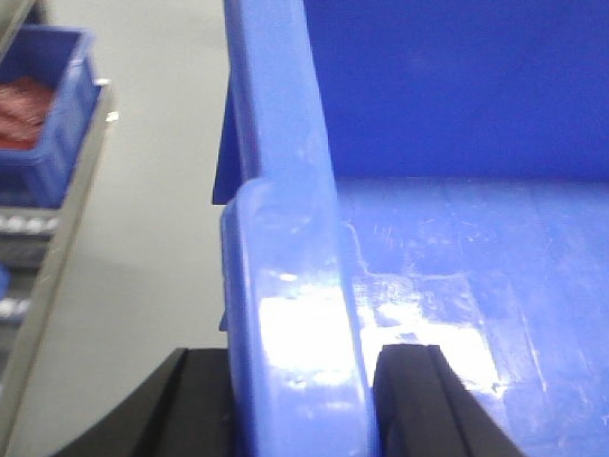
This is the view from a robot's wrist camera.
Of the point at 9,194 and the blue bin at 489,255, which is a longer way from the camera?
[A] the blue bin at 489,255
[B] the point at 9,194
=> B
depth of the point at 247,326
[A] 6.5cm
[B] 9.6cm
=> B
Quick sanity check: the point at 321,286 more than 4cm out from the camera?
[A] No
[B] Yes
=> B
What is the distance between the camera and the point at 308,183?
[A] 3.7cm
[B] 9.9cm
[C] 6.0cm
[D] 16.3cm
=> B
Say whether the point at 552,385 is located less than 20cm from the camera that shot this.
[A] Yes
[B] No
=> B
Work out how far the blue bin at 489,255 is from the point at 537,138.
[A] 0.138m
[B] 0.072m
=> B
